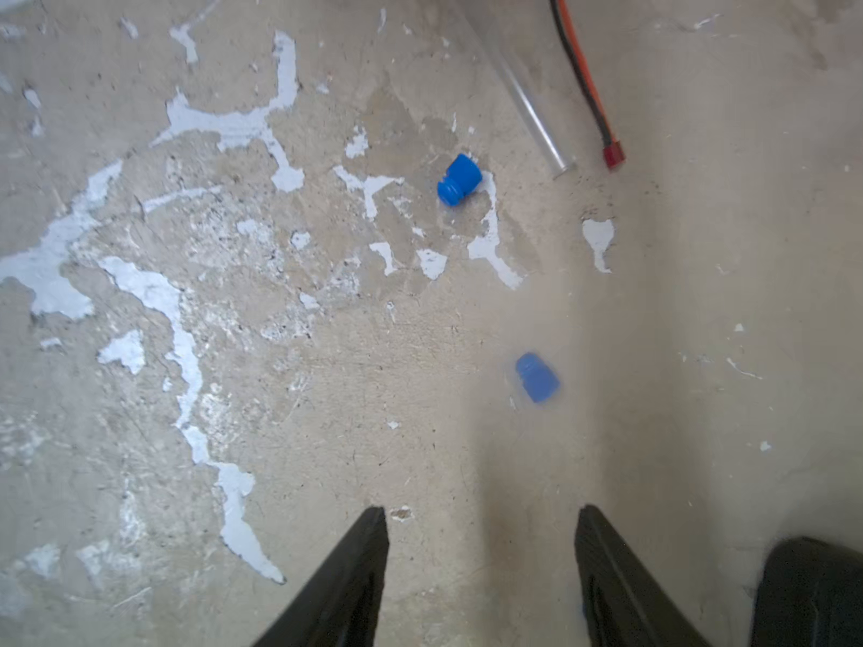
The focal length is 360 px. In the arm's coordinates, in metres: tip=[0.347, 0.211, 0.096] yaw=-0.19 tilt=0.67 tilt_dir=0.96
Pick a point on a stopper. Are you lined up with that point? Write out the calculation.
Stopper: at (536, 377)
Going straight down, the gripper lands at: (429, 460)
Error right in the image: about 0.051 m
Error up in the image: about 0.036 m
Image right, in the arm's axes = (cos(yaw), sin(yaw)) = (cos(-0.19), sin(-0.19)) = (0.982, -0.189)
Image up, in the arm's axes = (-sin(yaw), cos(yaw)) = (0.189, 0.982)
Move = error right * image right + error up * image up = 0.051 * (0.982, -0.189) + 0.036 * (0.189, 0.982) = (0.057, 0.026) m
Target = tip + move = (0.347, 0.211) + (0.057, 0.026) = (0.404, 0.237) m
Length of the move = sqrt(0.057^2 + 0.026^2) = 0.063 m
Lined up (within 0.02 m)? 0.063 >= 0.02, so no
